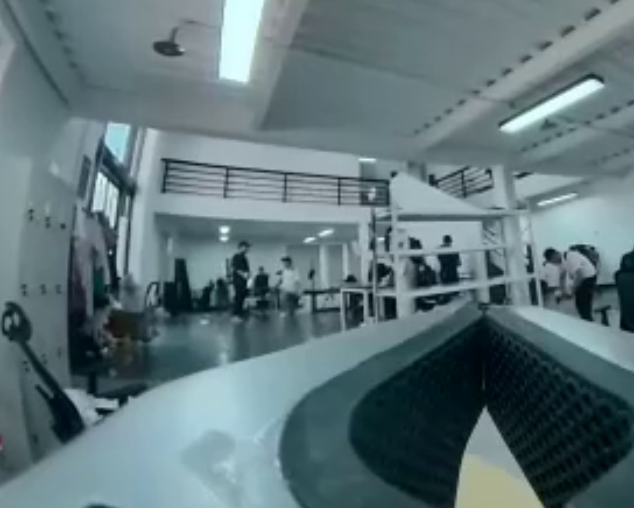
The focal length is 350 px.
Operator: Is the spot at pixel [301, 66] nearer to the camera than the spot at pixel [432, 124], or the other way round?
Robot: The spot at pixel [301, 66]
Operator: Give me the range from the camera to the spot at pixel [350, 66].
Robot: 2.72 meters
Operator: Give me the depth of the spot at pixel [231, 19].
Robot: 1.74 meters
Operator: is the spot at pixel [597, 64] more distant from the lens than the spot at pixel [336, 115]
(Y/N)
Robot: N
